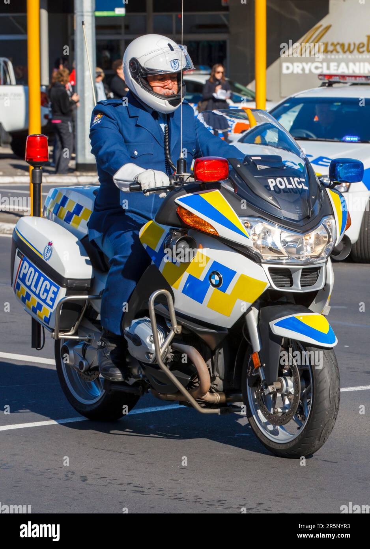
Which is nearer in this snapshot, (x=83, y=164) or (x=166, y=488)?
(x=166, y=488)

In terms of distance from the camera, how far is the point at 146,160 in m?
5.14

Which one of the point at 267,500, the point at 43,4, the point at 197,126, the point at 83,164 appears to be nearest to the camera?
the point at 267,500

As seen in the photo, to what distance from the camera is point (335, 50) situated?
3200 cm

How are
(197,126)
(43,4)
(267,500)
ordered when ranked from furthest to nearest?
1. (43,4)
2. (197,126)
3. (267,500)

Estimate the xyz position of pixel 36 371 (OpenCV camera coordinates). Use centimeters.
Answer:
(-103, 67, 684)

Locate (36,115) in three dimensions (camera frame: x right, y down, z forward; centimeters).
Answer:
(-215, -231, 1438)

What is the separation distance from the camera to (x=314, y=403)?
14.8ft

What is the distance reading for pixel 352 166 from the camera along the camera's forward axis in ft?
16.0

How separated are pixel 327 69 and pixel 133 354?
28747 mm

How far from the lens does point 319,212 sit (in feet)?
15.2

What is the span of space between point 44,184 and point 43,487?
13488 mm

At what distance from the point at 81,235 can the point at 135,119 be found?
2.75 ft

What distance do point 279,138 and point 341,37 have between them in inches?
1099

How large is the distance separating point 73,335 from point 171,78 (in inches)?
60.1

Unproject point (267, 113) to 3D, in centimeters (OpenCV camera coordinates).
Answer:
(45, -88, 541)

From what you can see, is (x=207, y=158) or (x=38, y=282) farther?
(x=38, y=282)

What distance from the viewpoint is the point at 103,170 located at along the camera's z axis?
5.08 m

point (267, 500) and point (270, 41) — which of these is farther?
point (270, 41)

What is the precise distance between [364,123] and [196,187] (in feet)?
25.4

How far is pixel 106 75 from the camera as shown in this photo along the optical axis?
113ft

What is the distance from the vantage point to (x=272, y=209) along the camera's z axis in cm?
446

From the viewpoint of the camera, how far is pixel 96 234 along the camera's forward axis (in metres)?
5.27
